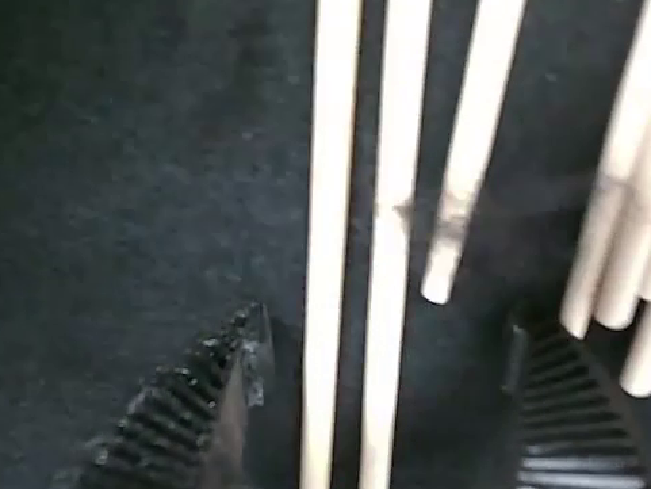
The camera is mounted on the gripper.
Roughly how far is pixel (200,451) from pixel (478,72) in the actual scene?
(a) 15.2 centimeters
(b) 7.6 centimeters
(c) 30.4 centimeters
Answer:
(b)
Is pixel (98,222) farther from the camera than pixel (200,451)?
(a) No
(b) Yes
Answer:
(b)
Report the depth value at pixel (478,72).
(a) 10.5 centimeters
(b) 21.5 centimeters
(c) 5.1 centimeters
(d) 44.1 centimeters
Answer:
(a)
depth of pixel (416,207)
(a) 5.7 centimeters
(b) 11.6 centimeters
Answer:
(b)
Tell me the distance from the camera to pixel (160,100).
(a) 4.3 centimeters
(b) 11.2 centimeters
(c) 6.9 centimeters
(d) 2.7 centimeters
Answer:
(b)
Of pixel (555,438) and pixel (233,168), which has the smaller depth?
(a) pixel (555,438)
(b) pixel (233,168)
Answer:
(a)
